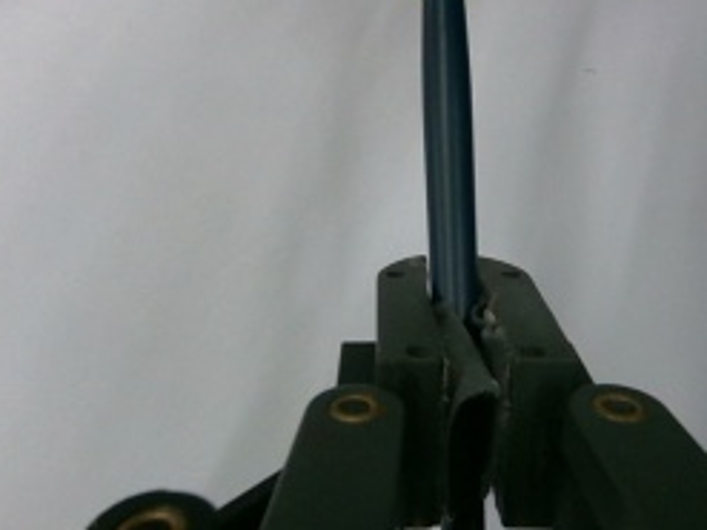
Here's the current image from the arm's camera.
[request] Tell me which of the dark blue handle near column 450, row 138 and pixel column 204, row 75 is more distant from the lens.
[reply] It would be pixel column 204, row 75.
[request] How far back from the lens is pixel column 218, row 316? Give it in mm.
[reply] The camera is 177 millimeters from pixel column 218, row 316.
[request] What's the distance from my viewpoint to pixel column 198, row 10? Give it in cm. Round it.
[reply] Roughly 23 centimeters.
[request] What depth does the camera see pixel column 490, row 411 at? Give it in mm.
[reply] Around 76 millimeters.
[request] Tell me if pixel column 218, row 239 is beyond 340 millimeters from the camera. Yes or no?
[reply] no
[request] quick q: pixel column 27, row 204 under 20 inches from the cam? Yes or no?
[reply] yes
